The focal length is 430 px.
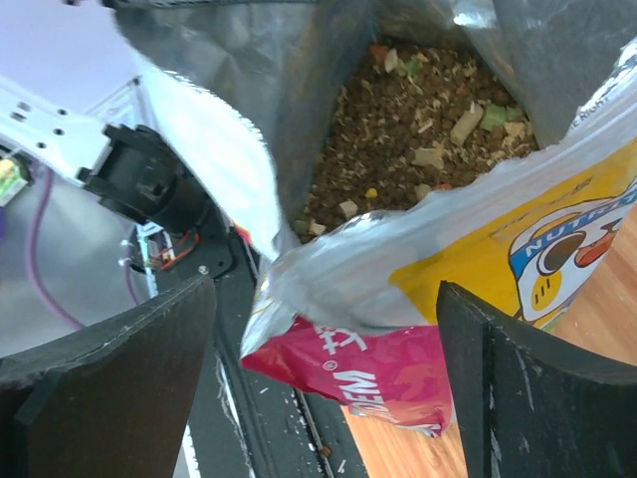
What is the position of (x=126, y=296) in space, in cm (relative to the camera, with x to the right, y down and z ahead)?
(-23.4, 7.0, 53.6)

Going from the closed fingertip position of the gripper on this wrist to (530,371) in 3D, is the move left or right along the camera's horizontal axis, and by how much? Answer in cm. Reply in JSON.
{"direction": "right", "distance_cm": 3.6}

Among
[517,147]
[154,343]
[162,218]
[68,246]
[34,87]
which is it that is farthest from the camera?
[34,87]

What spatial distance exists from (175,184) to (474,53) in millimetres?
334

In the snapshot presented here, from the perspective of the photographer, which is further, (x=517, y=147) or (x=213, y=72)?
(x=517, y=147)

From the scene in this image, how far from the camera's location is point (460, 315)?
0.119 m

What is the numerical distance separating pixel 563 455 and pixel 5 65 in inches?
30.97

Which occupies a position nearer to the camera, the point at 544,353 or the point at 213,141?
the point at 544,353

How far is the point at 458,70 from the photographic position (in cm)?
27.7

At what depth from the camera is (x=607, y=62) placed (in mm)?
158

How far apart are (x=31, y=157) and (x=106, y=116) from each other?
0.469ft

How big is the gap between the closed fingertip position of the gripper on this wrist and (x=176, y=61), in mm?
103

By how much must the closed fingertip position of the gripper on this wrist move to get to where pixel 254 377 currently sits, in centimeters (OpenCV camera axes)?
(-6.6, 12.1, 28.1)

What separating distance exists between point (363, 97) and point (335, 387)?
0.644 feet

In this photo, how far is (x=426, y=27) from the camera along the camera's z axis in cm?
25.7

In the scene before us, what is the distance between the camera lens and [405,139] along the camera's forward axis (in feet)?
0.946

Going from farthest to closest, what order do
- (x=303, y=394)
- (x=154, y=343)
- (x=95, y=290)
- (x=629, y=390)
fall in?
1. (x=95, y=290)
2. (x=303, y=394)
3. (x=154, y=343)
4. (x=629, y=390)

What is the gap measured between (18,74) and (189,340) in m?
0.698

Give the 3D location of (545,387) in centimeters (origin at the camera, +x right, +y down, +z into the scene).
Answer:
(3.7, 2.4, 6.8)

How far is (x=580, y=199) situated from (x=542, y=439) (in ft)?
0.276

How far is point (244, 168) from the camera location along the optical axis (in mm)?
129

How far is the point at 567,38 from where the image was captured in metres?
0.170

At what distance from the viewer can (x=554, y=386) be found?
6.5 centimetres

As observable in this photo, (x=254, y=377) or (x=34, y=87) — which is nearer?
(x=254, y=377)

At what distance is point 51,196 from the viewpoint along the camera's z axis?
679mm

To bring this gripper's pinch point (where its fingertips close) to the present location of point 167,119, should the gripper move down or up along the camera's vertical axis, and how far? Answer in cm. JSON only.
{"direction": "up", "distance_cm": 6.1}

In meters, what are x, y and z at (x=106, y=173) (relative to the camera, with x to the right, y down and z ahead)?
(-0.197, -0.061, 0.406)
